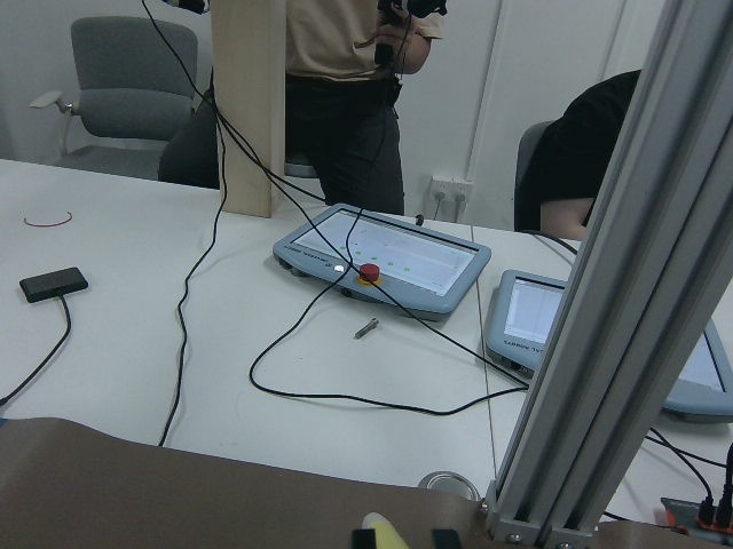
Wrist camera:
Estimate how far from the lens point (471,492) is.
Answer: Around 45.8 centimetres.
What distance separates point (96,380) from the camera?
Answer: Around 59.5 centimetres.
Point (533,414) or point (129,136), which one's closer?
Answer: Point (533,414).
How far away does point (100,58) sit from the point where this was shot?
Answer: Around 201.7 centimetres.
